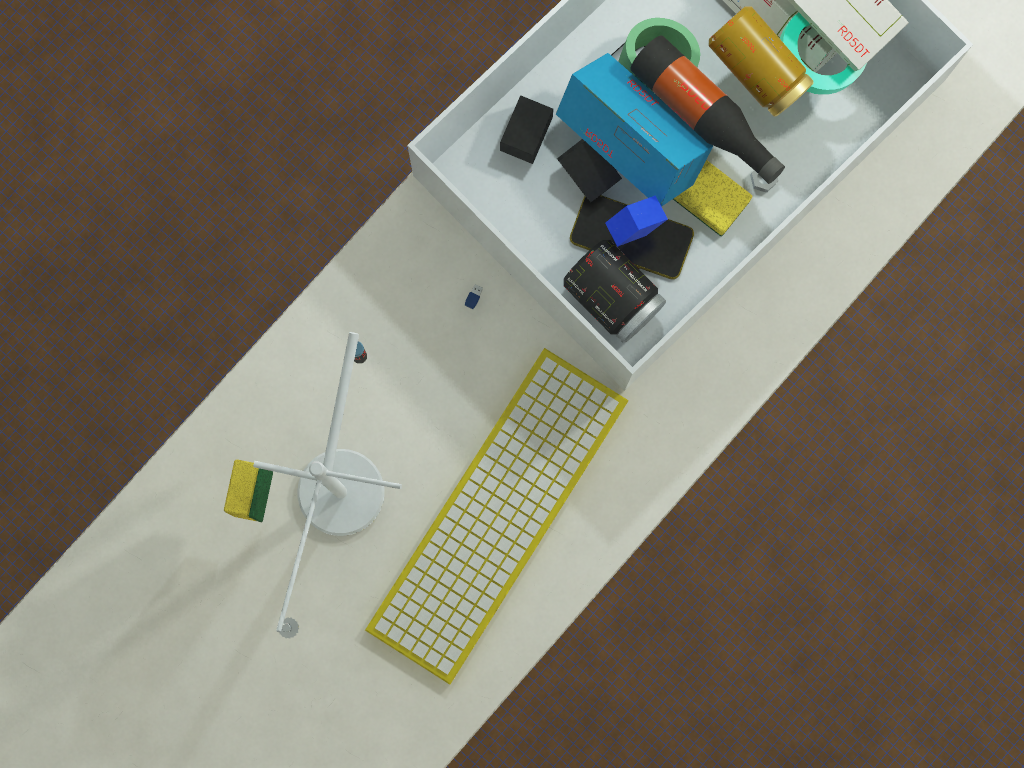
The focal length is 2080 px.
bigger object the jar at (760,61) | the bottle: The bottle
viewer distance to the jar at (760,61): 2.59 m
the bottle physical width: 0.06 m
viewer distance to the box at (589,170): 2.71 m
